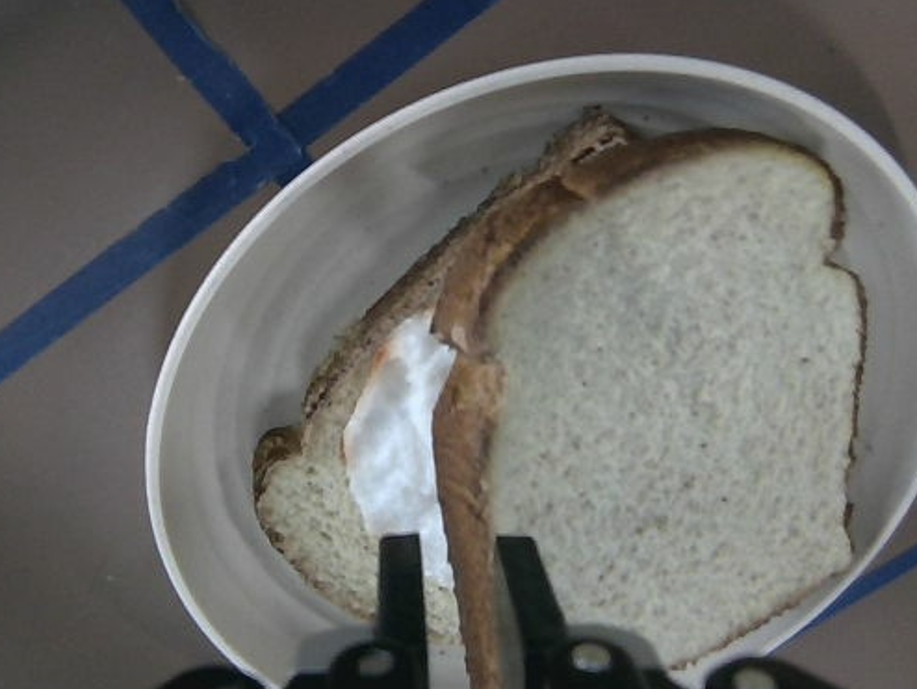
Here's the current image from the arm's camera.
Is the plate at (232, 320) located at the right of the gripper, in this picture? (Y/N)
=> N
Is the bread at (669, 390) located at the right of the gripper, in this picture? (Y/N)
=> Y
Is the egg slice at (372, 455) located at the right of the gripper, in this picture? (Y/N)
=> N
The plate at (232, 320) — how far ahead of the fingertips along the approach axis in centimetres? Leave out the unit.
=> 3.3
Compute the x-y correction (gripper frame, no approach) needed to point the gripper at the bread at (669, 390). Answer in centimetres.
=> 4.7 to the right and 3.1 up
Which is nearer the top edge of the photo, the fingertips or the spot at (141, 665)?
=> the fingertips
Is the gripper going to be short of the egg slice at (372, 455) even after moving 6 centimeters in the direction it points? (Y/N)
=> N
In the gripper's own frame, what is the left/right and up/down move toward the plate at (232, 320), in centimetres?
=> 4.7 to the left and 4.5 up
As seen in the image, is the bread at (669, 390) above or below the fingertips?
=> above
